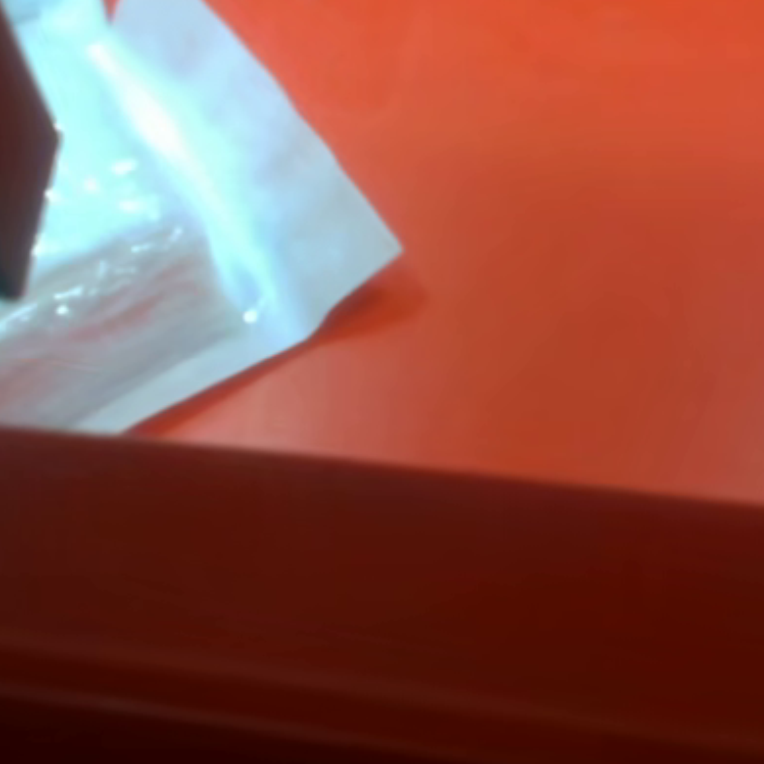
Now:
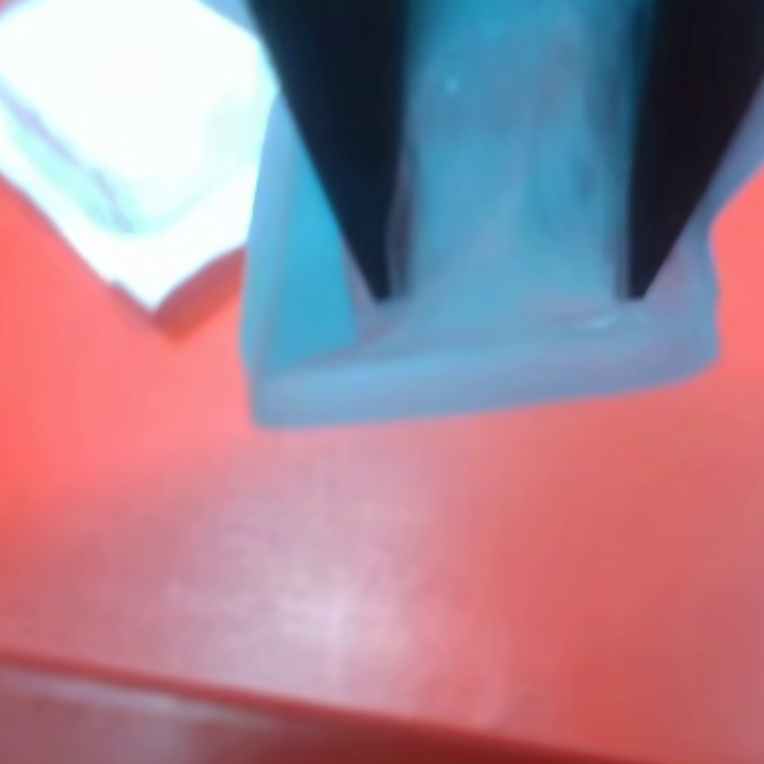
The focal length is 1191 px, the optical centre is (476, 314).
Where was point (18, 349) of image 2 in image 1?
out of view
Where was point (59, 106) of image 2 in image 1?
out of view
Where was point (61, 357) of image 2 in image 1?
out of view
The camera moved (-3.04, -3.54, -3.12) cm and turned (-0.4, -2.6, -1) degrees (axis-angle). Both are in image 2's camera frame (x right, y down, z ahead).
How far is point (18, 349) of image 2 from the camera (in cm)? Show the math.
Match in image 1: out of view, so can't triangulate
Estimated depth ~ 24.4 cm
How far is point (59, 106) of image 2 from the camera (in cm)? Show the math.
Match in image 1: out of view, so can't triangulate
Estimated depth ~ 24.6 cm
